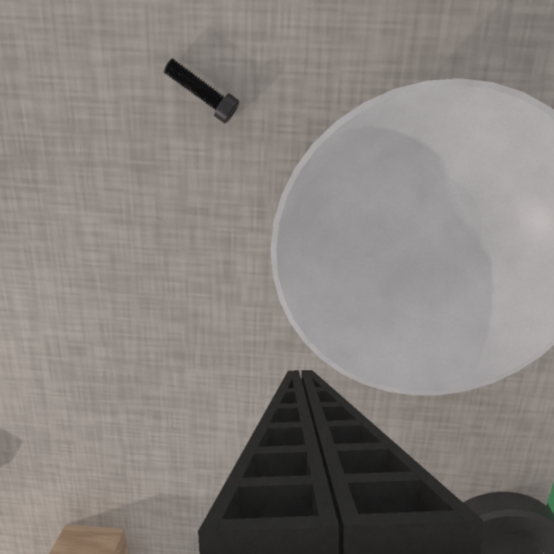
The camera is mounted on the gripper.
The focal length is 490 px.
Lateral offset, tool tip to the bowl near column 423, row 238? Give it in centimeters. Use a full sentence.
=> The lateral offset of the bowl near column 423, row 238 from the gripper fingertips is 9cm to the right.
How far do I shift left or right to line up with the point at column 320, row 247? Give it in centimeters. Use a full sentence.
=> Lining my fingers up with the point at column 320, row 247 takes a sideways move of 2cm to the right.
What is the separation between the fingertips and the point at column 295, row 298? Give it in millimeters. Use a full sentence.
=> The straight-line distance between the gripper tips and the point at column 295, row 298 is 125mm.
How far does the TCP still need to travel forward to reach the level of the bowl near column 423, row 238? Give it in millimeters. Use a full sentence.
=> Counting only the direction the gripper points, the bowl near column 423, row 238 is ahead of the jaw tips by 147mm.
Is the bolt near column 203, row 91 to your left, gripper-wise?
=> yes
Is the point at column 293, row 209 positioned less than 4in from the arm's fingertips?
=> no
